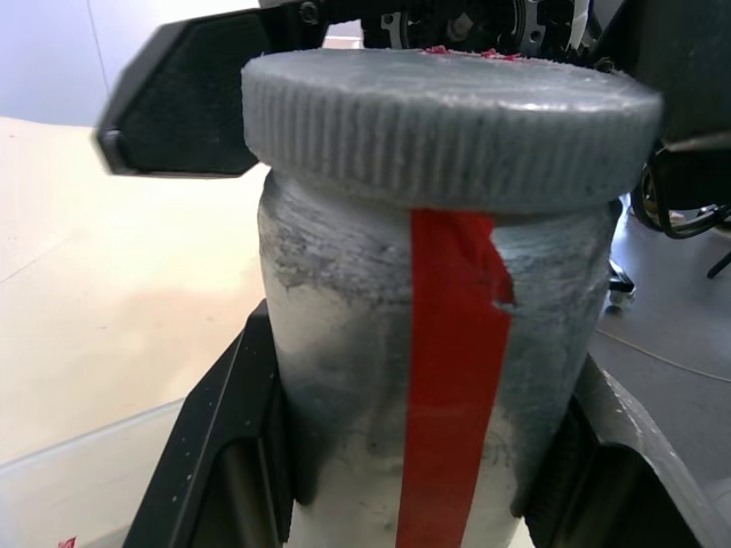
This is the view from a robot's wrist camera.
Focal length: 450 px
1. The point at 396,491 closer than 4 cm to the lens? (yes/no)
No
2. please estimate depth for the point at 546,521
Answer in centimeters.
6.6 cm
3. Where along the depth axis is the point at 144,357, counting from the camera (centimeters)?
26.8 cm
